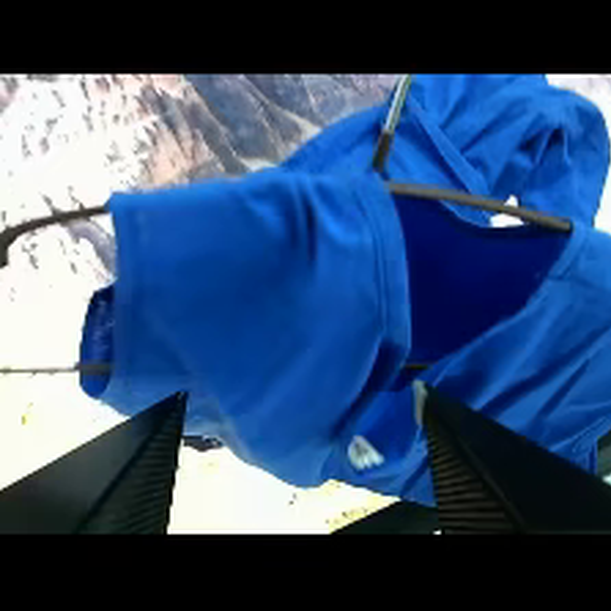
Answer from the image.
depth of pixel [269, 483]
Give it in mm. 598
How much distance separates the camera from pixel [100, 154], in mm? 696
Which sits in front relative to the camera, pixel [237, 127] or pixel [357, 516]? pixel [357, 516]
distance camera pixel [28, 417]
Give it in mm. 594
Depth of pixel [36, 102] from the viewer, in mm? 707
